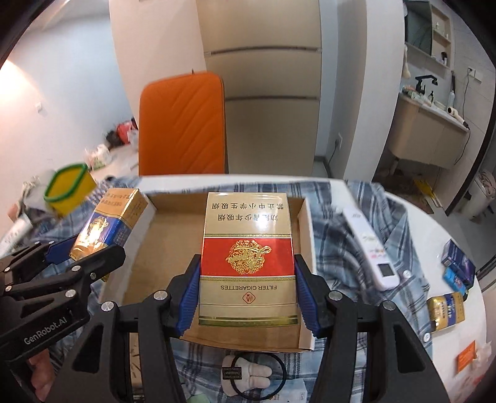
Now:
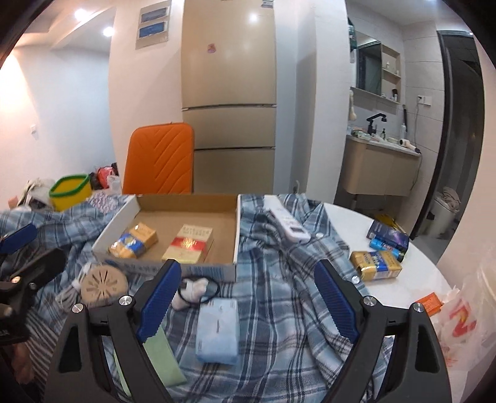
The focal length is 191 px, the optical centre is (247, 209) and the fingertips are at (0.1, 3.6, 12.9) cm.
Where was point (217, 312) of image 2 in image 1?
out of view
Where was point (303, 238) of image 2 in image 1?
[393, 287]
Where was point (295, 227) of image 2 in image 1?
[383, 262]
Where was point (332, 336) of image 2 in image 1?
out of view
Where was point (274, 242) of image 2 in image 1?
[354, 284]
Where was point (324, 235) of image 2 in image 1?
[410, 272]
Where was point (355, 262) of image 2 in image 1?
[433, 314]
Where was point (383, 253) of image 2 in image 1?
[455, 298]
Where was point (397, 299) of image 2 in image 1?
[448, 351]
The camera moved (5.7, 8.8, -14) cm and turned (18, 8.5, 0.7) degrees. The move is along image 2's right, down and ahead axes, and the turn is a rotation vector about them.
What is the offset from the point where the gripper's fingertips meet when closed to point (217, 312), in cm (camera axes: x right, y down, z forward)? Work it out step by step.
Match in image 1: out of view, so can't triangulate
Estimated depth ≈ 18.2 cm
Right of the camera ≈ -3.3 cm
Down from the camera ≈ 11.2 cm
Offset = (right, down, depth) - fingertips = (-3.3, 11.2, 18.2) - (0.1, 3.6, 12.9) = (-3.4, 7.6, 5.3) cm
Between the fingers? no
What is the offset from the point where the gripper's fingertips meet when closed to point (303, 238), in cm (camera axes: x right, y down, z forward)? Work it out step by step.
Match in image 1: (393, 287)
Lens distortion: too large to triangulate
Estimated depth ≈ 28.4 cm
Right of the camera ≈ 8.5 cm
Down from the camera ≈ 4.6 cm
Offset = (right, down, depth) - fingertips = (8.5, 4.6, 28.4) - (0.1, 3.6, 12.9) = (8.4, 1.0, 15.5) cm
Between the fingers? no
